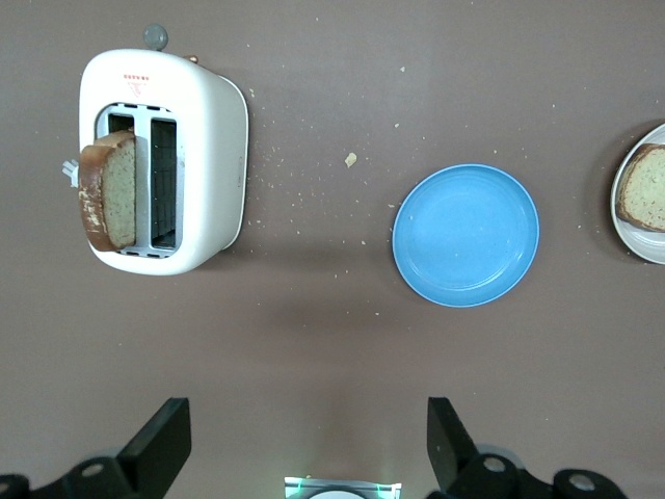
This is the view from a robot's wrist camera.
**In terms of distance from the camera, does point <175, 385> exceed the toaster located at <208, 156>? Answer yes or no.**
yes

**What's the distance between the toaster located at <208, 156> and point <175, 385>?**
about 406 millimeters

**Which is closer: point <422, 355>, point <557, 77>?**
point <557, 77>

